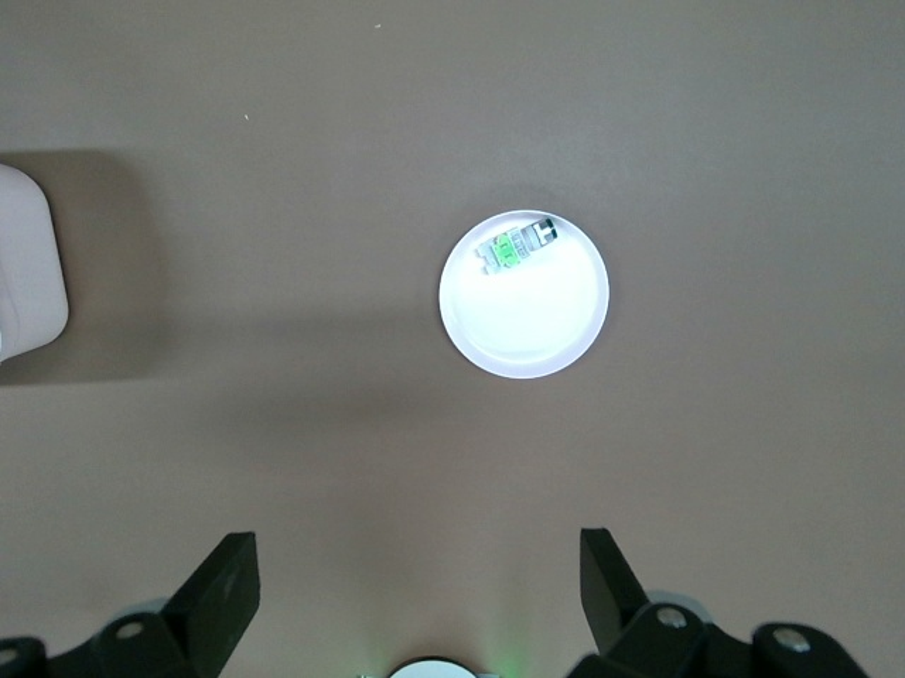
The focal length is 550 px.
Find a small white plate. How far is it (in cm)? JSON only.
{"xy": [523, 321], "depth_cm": 61.5}
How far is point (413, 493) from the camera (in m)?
0.658
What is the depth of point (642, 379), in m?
0.628
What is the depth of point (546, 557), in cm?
67.4
